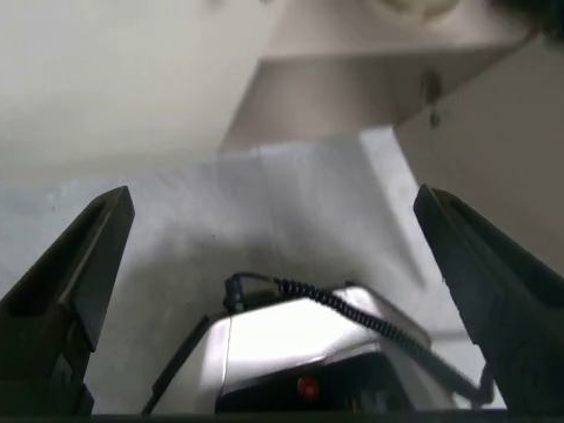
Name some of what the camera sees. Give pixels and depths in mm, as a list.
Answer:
- pale floor [226, 212]: 774 mm

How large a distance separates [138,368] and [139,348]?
36mm

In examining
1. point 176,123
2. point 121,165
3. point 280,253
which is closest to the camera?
point 176,123

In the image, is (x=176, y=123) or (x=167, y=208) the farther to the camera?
(x=167, y=208)

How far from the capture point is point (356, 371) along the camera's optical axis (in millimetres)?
561

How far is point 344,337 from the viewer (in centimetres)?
55.2

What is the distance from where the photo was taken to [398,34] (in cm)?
47.7

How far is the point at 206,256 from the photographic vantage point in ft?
2.444

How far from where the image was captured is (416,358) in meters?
0.588

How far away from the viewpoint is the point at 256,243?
78.4cm

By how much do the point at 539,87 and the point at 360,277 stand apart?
1.546 feet

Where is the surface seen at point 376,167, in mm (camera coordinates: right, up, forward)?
(218, 102, 907)

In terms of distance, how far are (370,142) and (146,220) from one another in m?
0.539

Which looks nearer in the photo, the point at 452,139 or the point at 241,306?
the point at 241,306

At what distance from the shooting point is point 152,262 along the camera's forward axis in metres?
0.709

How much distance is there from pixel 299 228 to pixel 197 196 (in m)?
0.224

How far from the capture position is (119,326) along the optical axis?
673mm

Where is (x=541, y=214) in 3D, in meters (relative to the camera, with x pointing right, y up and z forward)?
(0.378, -0.005, 0.585)
